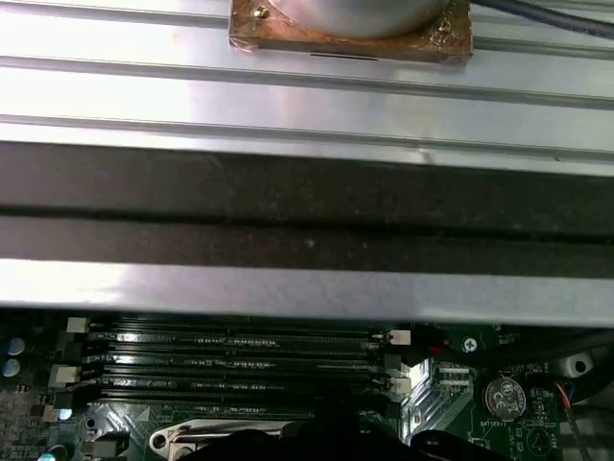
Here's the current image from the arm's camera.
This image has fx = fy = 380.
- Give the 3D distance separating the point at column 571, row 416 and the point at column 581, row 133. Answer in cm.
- 15.6 centimeters
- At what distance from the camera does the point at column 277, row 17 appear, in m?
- 0.219 meters
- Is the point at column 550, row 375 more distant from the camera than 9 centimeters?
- yes
